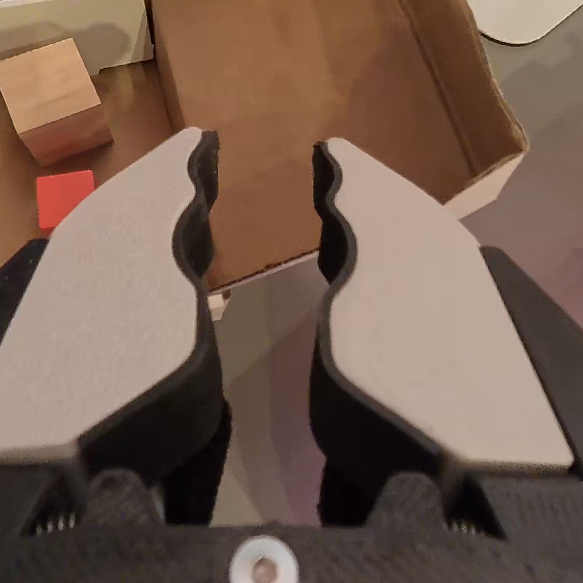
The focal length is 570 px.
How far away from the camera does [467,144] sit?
0.182 meters

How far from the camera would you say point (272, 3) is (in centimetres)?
21.4

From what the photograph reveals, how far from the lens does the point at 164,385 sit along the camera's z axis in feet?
0.237

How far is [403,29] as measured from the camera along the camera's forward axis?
0.194 metres

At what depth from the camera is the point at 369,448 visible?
0.246 ft

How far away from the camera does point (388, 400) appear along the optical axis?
0.238 feet

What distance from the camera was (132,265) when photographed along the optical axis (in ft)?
0.284

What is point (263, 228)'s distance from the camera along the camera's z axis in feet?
0.704

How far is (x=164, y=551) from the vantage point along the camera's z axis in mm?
56
